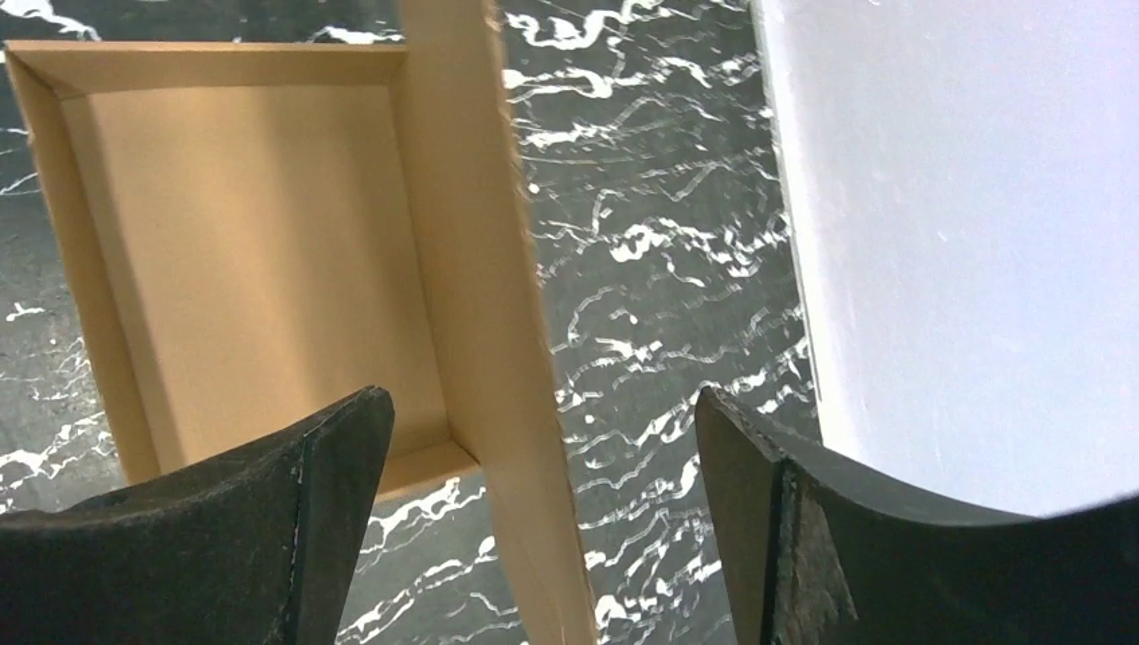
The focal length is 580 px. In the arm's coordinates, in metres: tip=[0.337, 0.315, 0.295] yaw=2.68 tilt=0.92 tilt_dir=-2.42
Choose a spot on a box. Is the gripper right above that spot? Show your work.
Box: at (282, 191)
Going straight down, the gripper lands at: (373, 338)
Gap right in the picture ~ -0.054 m
Gap up in the picture ~ 0.095 m
Picture right, in the arm's axes = (cos(yaw), sin(yaw)) = (cos(2.68), sin(2.68)) = (-0.895, 0.445)
Picture up, in the arm's axes = (-sin(yaw), cos(yaw)) = (-0.445, -0.895)
Move = gap right * picture right + gap up * picture up = -0.054 * (-0.895, 0.445) + 0.095 * (-0.445, -0.895) = (0.006, -0.109) m
New position = tip + move = (0.337, 0.315) + (0.006, -0.109) = (0.343, 0.206) m
Distance to move = sqrt(0.006**2 + (-0.109)**2) = 0.109 m
Lined up (within 0.02 m)? 0.109 >= 0.02, so no
